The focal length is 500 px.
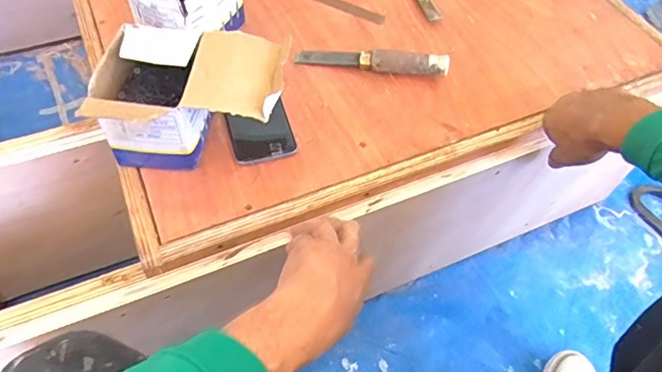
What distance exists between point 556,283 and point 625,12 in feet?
1.470

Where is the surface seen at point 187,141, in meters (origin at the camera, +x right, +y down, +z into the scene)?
(-0.154, -0.047, 0.539)

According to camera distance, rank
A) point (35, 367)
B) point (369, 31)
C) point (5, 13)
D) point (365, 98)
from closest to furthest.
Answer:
point (35, 367) → point (365, 98) → point (369, 31) → point (5, 13)

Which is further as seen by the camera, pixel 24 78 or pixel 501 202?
pixel 24 78

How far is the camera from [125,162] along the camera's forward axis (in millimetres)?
566

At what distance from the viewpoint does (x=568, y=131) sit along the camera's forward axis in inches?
21.41

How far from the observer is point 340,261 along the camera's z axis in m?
0.455

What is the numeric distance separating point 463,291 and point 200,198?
19.60 inches

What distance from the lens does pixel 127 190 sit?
1.821ft

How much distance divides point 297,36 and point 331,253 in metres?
0.377

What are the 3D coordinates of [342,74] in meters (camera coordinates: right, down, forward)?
(0.016, -0.149, 0.669)

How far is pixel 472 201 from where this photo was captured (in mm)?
719

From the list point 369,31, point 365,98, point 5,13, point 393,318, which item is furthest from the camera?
point 5,13

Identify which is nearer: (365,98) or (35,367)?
(35,367)

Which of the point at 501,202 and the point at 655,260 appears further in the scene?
the point at 655,260

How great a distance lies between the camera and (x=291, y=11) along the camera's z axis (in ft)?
2.430

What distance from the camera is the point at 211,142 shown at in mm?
601

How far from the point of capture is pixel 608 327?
83.1 centimetres

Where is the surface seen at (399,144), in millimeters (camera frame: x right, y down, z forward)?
(84, -51, 613)

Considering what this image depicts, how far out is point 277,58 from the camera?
1.782 ft

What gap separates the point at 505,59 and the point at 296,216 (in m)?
0.388

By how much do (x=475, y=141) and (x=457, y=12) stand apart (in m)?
0.246

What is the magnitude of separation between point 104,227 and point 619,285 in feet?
2.812
